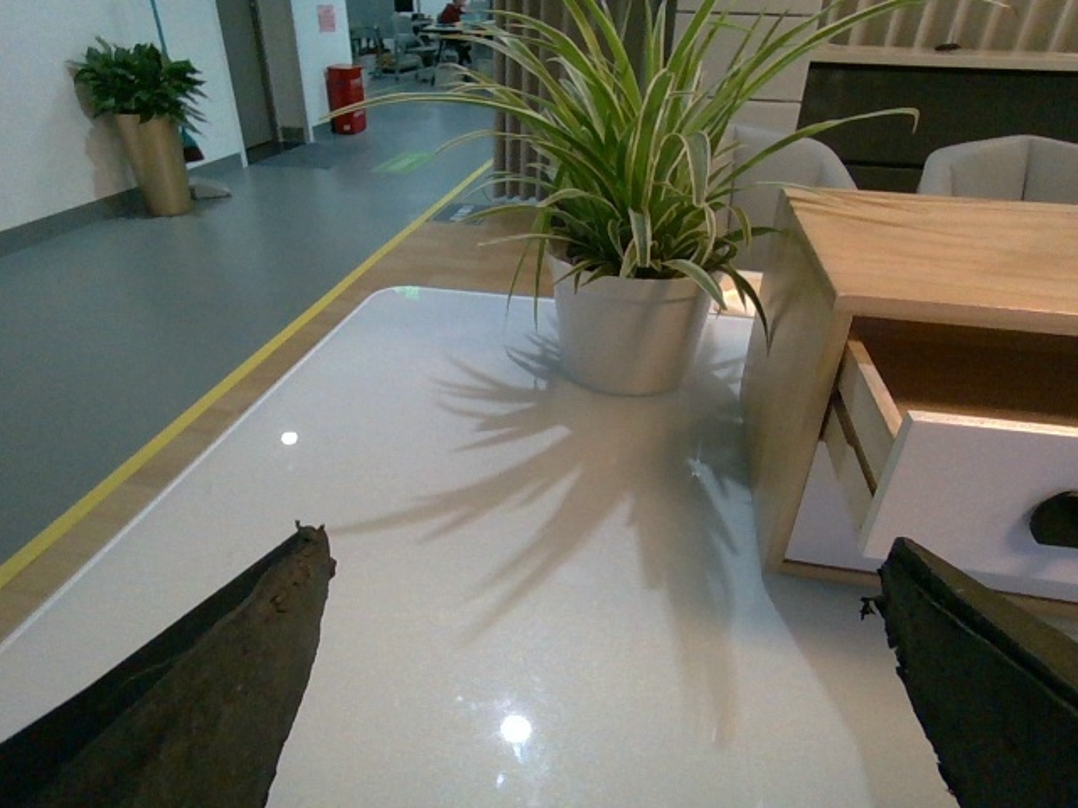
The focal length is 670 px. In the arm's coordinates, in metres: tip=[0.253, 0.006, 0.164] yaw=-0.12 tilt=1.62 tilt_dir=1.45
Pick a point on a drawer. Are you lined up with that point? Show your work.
Drawer: at (952, 421)
Spot straight below the gripper: below the image
Gap right in the image ≈ 0.161 m
Gap up in the image ≈ 0.156 m
Image right, in the arm's axes = (cos(yaw), sin(yaw)) = (cos(-0.12), sin(-0.12)) = (0.993, -0.120)
Image up, in the arm's axes = (-sin(yaw), cos(yaw)) = (0.120, 0.993)
Move = gap right · image right + gap up · image up = 0.161 · (0.993, -0.120) + 0.156 · (0.120, 0.993) = (0.179, 0.136) m
Goal = tip + move = (0.253, 0.006) + (0.179, 0.136) = (0.432, 0.142) m
Length of the move = √(0.179² + 0.136²) = 0.225 m
Lined up (within 0.02 m)? 0.225 ≥ 0.02, so no
